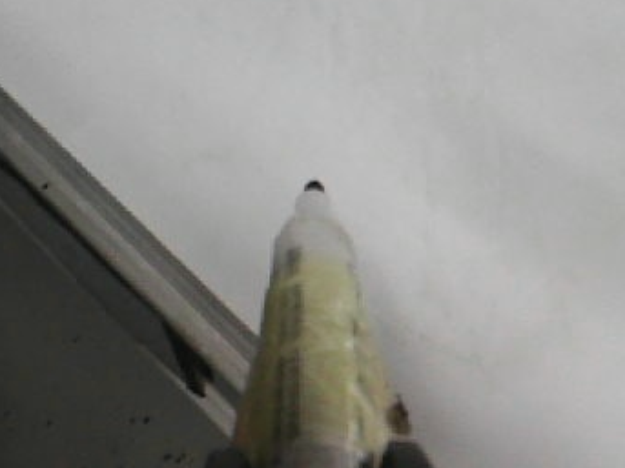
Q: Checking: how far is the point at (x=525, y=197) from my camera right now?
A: approximately 23 cm
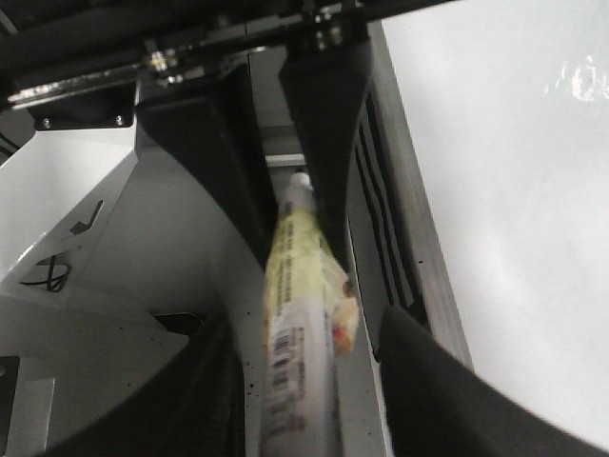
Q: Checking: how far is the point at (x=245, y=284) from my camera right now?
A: approximately 120 cm
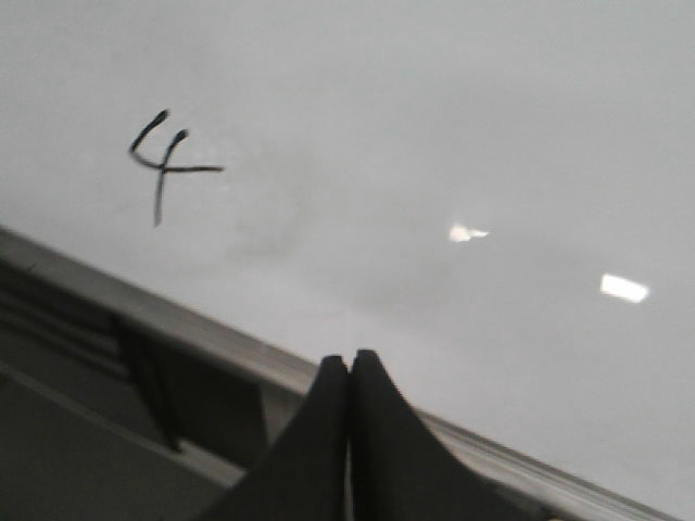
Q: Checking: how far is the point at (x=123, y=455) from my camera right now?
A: approximately 108 cm
